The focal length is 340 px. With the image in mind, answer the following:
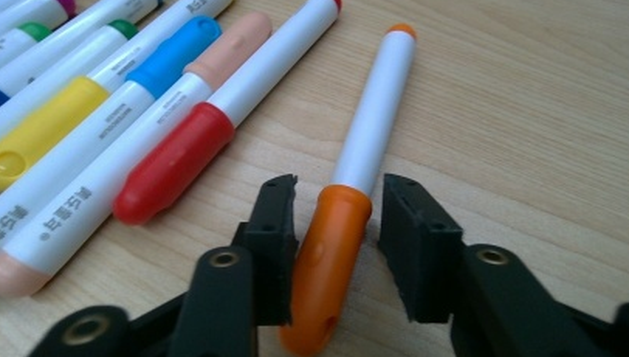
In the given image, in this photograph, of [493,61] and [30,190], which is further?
[493,61]

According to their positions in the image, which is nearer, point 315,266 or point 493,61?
point 315,266

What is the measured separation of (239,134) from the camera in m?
0.13

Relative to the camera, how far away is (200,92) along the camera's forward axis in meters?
0.13

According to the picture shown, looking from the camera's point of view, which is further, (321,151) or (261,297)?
(321,151)

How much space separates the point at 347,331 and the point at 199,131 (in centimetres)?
8.0

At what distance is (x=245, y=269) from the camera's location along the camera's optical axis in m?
0.06

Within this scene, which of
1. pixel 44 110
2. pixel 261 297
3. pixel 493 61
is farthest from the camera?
pixel 493 61

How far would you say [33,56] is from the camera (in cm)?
13.3

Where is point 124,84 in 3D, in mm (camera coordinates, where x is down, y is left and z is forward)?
(-35, 72, 125)

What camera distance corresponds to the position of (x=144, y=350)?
6.0 cm

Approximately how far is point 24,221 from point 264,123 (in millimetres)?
84

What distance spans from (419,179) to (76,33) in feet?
0.51

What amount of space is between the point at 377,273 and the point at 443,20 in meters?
0.14

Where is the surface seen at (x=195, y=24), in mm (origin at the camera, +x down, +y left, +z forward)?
(-66, 50, 142)

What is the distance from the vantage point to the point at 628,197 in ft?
0.40

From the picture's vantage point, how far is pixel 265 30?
5.81 inches

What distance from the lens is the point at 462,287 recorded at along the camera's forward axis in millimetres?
66

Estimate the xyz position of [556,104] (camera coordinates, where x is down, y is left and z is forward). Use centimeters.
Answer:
(-3.1, -10.2, 14.2)

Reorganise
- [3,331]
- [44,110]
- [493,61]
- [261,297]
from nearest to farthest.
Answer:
[261,297], [3,331], [44,110], [493,61]

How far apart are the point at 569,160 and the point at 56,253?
0.584 feet

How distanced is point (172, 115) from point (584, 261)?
147 mm

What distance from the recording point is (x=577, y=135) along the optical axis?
13.4 cm
